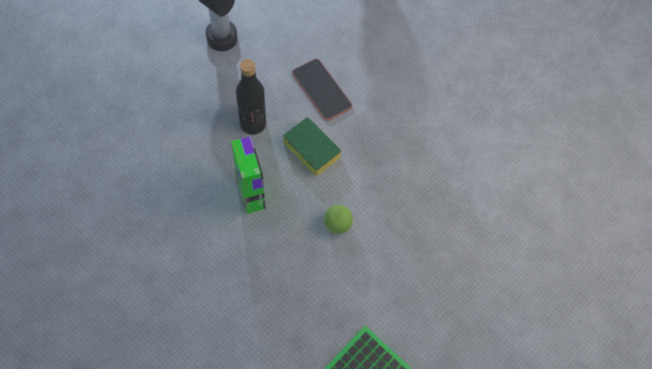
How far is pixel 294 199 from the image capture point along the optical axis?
157.7 cm

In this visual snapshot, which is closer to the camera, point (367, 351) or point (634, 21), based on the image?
point (367, 351)

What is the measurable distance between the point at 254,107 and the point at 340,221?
0.301 meters

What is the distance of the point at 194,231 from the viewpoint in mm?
1536

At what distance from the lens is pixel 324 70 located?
67.37 inches

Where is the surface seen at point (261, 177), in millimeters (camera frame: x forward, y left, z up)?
(1421, 125, 13)

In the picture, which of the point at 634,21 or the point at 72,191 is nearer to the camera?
the point at 72,191

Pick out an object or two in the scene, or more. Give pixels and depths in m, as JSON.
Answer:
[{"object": "sponge", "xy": [311, 146], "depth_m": 1.594}, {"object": "box", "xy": [248, 174], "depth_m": 1.399}]

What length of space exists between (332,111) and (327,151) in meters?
0.119

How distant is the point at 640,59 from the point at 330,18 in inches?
30.03

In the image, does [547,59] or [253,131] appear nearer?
[253,131]

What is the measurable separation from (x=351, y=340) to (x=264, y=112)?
523 mm

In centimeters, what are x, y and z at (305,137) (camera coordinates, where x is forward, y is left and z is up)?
(160.3, 4.5, 10.4)

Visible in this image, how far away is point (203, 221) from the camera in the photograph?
1.547 m

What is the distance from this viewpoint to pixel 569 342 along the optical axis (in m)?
1.471

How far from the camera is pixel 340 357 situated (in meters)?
1.424

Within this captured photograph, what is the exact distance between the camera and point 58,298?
146.3 centimetres

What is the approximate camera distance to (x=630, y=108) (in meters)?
1.714
